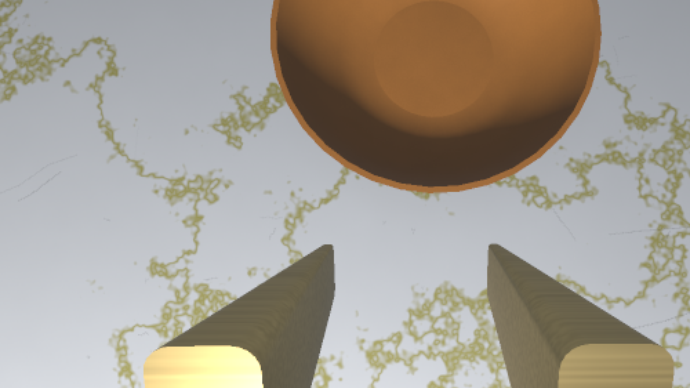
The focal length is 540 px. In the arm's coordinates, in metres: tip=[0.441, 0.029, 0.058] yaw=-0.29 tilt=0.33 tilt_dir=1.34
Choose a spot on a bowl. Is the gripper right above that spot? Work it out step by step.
Bowl: pixel (435, 32)
Spot straight below the gripper: (415, 256)
Gap right in the image ≈ 0.011 m
Gap up in the image ≈ 0.130 m
Image right, in the arm's axes = (cos(yaw), sin(yaw)) = (cos(-0.29), sin(-0.29)) = (0.958, -0.286)
Image up, in the arm's axes = (-sin(yaw), cos(yaw)) = (0.286, 0.958)
Move = gap right × image right + gap up × image up = 0.011 × (0.958, -0.286) + 0.130 × (0.286, 0.958) = (0.048, 0.121) m
New position = tip + move = (0.441, 0.029) + (0.048, 0.121) = (0.489, 0.150) m
Distance to move = √(0.048² + 0.121²) = 0.130 m
Lined up (within 0.02 m)? 0.130 ≥ 0.02, so no
